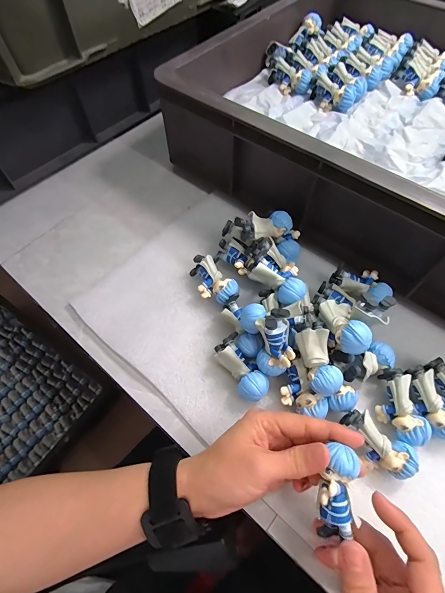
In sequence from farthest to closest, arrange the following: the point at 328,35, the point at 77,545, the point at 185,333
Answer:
the point at 328,35
the point at 185,333
the point at 77,545

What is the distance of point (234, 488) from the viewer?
0.215 m

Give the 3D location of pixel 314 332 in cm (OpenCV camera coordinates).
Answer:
(7.9, 3.1, 27.1)

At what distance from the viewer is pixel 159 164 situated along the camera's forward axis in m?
0.469

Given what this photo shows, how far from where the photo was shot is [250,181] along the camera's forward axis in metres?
0.417

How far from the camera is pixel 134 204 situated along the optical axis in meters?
0.430

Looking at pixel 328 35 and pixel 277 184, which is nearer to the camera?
pixel 277 184

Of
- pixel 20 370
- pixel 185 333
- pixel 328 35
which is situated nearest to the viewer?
pixel 185 333

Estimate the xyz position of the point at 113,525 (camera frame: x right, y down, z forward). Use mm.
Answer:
(-78, 164, 226)

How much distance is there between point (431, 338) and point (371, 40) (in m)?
0.443

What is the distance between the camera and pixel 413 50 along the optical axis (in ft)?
1.490

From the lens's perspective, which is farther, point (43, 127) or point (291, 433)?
point (43, 127)

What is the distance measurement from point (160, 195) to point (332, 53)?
1.058 ft

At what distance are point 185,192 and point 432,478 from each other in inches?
16.23

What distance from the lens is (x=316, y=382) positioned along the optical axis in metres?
0.263

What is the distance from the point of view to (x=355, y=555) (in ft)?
0.641

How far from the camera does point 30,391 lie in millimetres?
979

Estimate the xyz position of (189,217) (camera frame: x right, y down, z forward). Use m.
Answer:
(-0.044, -0.104, 0.414)

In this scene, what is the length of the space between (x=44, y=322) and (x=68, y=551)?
40.37 inches

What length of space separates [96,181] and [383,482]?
485mm

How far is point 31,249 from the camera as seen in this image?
0.391 meters

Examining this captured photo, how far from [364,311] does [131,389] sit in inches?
8.96

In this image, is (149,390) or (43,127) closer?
(149,390)
